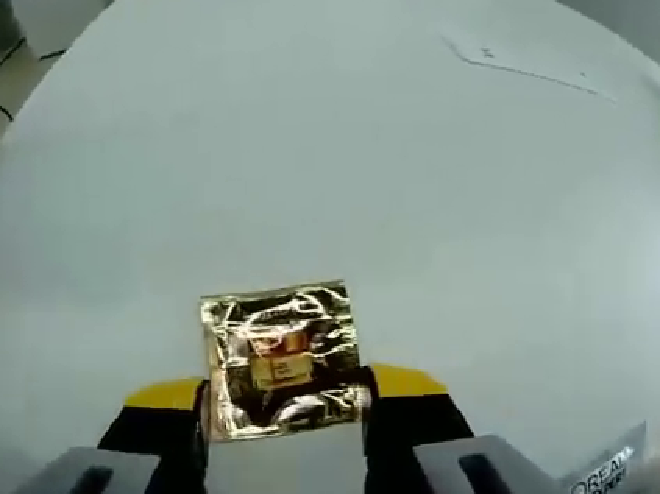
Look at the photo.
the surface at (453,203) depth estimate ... 179 mm.
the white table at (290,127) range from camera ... 197 mm.
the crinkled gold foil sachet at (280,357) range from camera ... 131 mm.
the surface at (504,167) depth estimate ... 199 mm.
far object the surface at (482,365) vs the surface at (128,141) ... The surface at (128,141).
